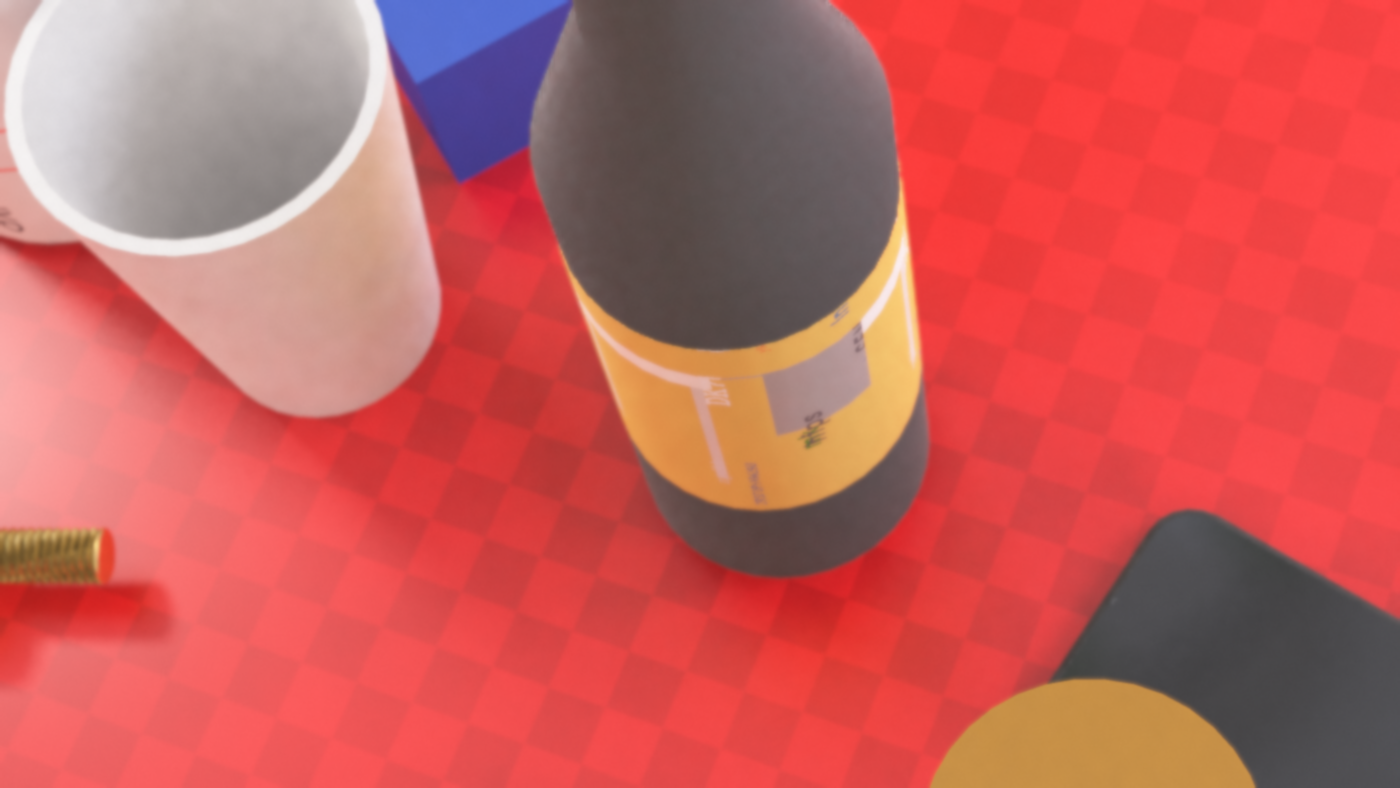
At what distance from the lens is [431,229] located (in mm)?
616

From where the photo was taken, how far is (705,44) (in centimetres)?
40.7

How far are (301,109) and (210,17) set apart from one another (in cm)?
3.5

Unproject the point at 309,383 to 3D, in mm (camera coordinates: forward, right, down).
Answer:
(579, -81, -2)

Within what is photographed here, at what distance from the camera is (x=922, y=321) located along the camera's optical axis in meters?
0.59

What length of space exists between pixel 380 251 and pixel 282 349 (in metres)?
0.03

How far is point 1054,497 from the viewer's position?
22.61 inches

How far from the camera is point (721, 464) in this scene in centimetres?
51.8

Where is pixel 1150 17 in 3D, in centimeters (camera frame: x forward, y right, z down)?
(61.5, 9.9, -8.3)

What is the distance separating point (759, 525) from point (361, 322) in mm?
90

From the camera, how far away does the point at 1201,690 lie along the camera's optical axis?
0.55m

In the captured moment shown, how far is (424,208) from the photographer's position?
618 mm

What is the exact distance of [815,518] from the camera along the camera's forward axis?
546mm

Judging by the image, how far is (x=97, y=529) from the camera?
1.904ft

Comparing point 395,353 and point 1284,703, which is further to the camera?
point 395,353

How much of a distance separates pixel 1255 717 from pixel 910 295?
0.11m

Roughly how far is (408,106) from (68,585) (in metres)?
0.13

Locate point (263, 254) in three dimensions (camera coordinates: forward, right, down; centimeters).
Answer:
(51.1, -8.0, -2.5)

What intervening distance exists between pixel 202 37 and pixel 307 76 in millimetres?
23
